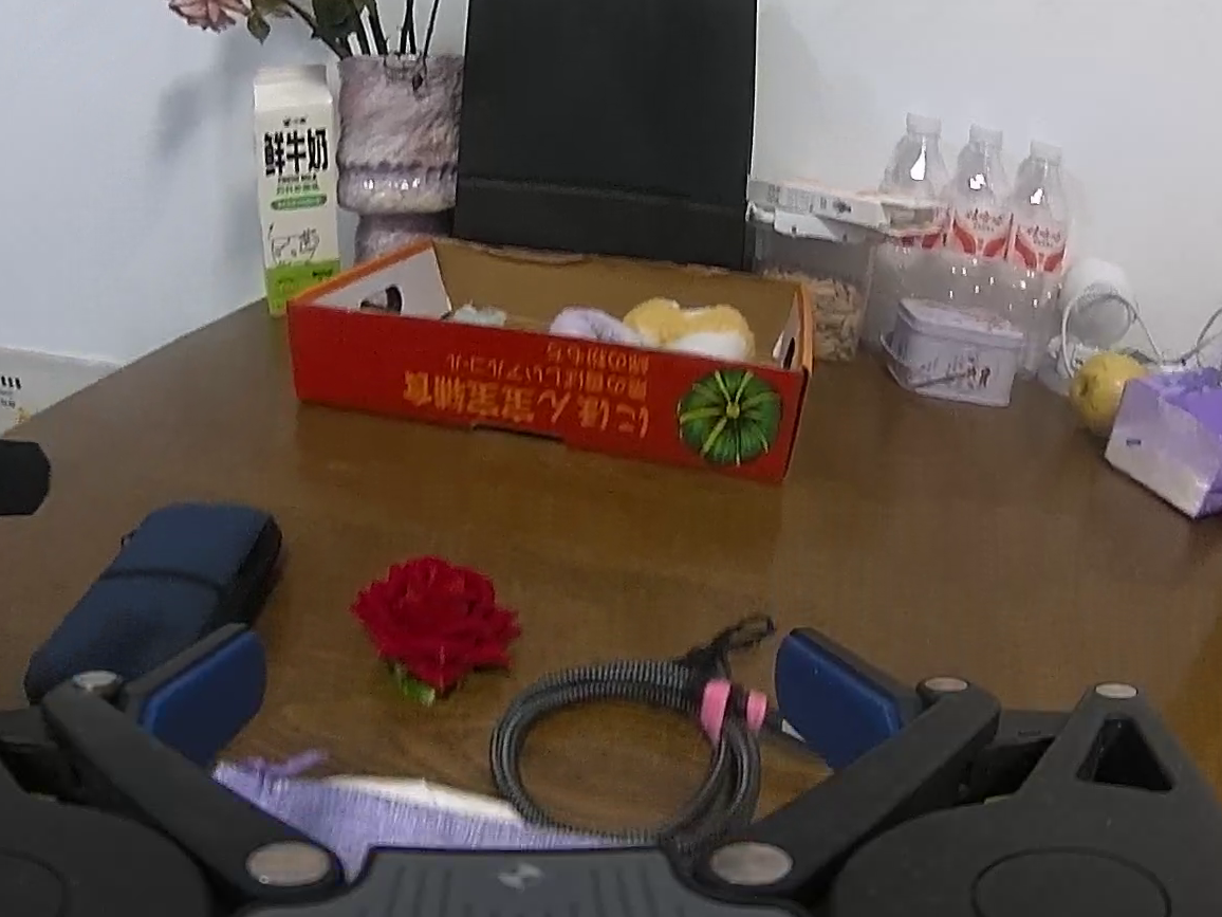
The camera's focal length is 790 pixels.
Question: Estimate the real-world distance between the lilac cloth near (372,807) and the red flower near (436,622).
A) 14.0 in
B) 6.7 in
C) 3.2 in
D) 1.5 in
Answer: C) 3.2 in

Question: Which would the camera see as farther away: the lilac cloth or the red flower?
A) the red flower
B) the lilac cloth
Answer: A) the red flower

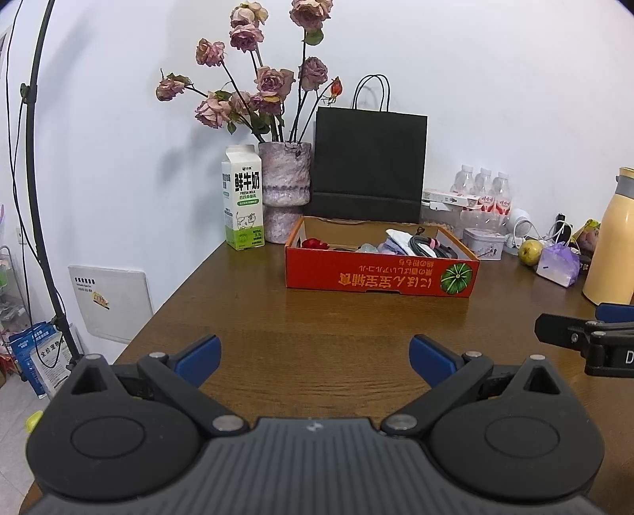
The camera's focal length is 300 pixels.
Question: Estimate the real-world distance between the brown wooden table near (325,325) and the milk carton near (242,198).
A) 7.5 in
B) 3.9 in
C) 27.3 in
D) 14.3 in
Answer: D) 14.3 in

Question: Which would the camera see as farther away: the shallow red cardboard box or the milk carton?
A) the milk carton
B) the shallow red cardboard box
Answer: A) the milk carton

